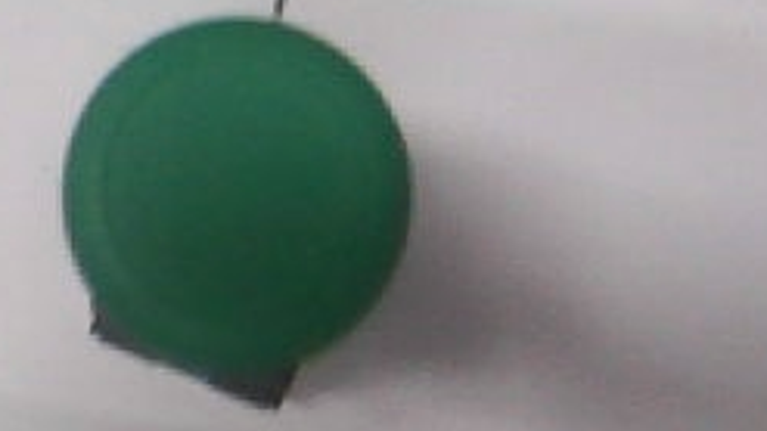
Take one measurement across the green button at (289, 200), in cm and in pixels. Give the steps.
True size ≈ 3.8 cm
Endpoints: (109, 72), (392, 273)
Size in pixels = √((392 - 109)² + (273 - 72)²) = 347 px
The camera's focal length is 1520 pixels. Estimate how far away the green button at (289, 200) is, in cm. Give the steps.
Depth = focal length × true size / size in pixels = 1520 × 3.8 / 347 = 16.6 cm
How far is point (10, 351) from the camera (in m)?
0.23
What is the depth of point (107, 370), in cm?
22.9
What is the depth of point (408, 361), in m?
0.23
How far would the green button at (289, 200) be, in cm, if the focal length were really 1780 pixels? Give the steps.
Depth = focal length × true size / size in pixels = 1780 × 3.8 / 347 = 19.5 cm
